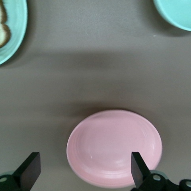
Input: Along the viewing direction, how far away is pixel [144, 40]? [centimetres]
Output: approx. 26.5 cm
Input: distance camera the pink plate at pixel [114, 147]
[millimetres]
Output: approx. 340 mm
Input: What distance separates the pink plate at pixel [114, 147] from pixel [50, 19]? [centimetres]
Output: approx. 28.2 cm
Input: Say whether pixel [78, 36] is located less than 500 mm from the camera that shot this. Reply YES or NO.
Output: YES
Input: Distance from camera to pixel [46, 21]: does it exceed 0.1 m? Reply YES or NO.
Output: YES
